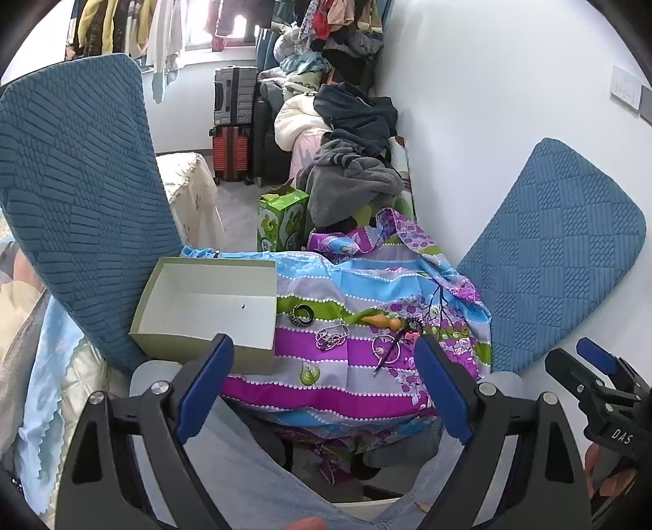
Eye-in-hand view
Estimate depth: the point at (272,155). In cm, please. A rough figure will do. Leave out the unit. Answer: 143
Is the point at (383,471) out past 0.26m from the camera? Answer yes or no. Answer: Yes.
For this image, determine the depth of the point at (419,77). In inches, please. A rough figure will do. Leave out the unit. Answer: 32
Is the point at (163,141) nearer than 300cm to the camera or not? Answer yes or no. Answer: Yes.
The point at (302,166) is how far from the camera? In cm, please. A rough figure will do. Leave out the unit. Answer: 110
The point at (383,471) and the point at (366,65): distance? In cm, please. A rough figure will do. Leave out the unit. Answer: 195
